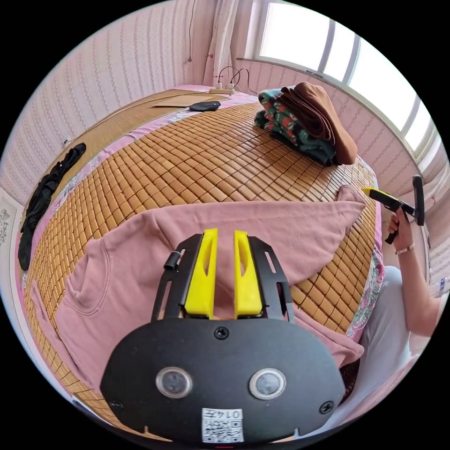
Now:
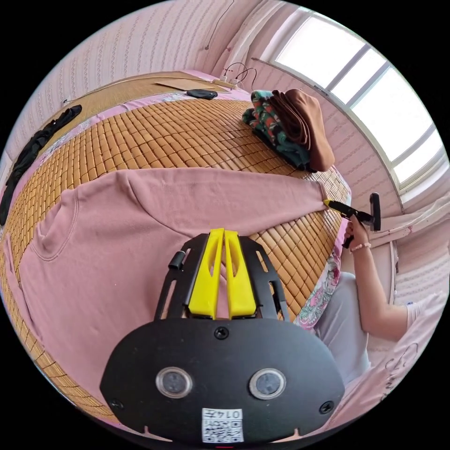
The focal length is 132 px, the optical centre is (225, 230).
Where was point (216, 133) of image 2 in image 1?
[236, 146]
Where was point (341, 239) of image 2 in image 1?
[379, 231]
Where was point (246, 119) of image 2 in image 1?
[259, 123]
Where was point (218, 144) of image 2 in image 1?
[242, 157]
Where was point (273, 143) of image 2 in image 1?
[295, 143]
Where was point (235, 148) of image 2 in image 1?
[260, 158]
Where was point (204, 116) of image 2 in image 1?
[217, 129]
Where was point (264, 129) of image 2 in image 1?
[282, 130]
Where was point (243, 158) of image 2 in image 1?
[272, 167]
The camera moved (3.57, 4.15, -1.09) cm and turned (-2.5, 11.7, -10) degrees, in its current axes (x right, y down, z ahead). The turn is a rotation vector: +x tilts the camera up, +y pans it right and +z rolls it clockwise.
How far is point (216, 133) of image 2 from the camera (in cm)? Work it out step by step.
Same point in image 1: (236, 146)
Lens distortion: too large to triangulate
Depth by eye ≈ 34.6 cm
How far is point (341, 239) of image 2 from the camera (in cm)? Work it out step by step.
Same point in image 1: (379, 231)
Lens distortion: too large to triangulate
Depth by eye ≈ 38.3 cm
